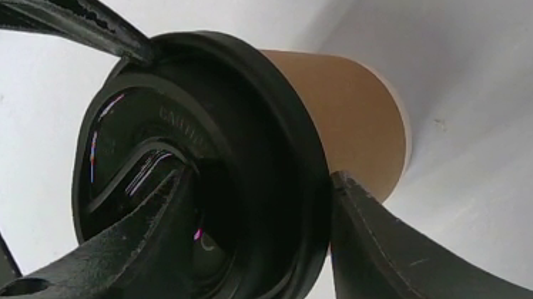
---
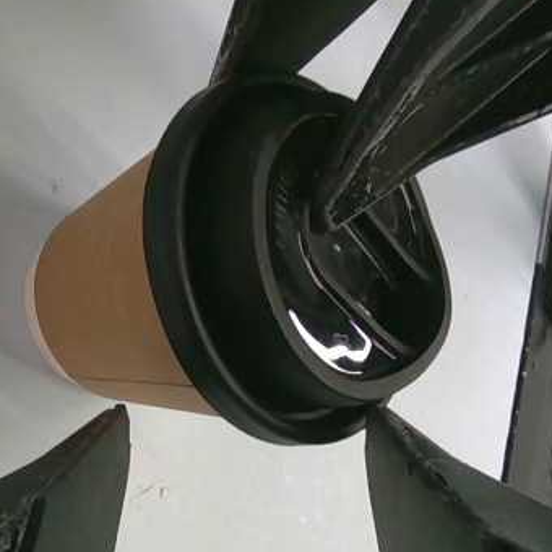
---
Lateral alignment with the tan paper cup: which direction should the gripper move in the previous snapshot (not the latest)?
right
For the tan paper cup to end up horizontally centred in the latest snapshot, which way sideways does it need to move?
right
